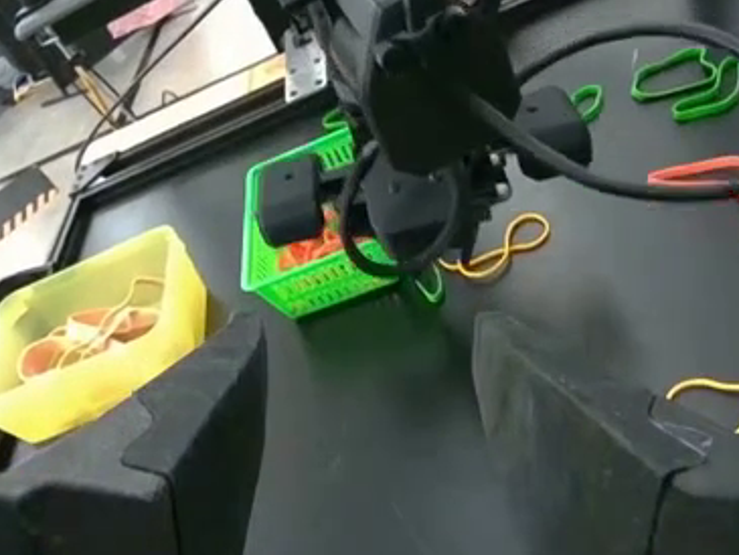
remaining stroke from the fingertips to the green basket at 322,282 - 32.9 cm
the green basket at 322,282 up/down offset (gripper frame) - Down: 14.3 cm
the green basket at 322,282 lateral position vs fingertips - Left: 0.5 cm
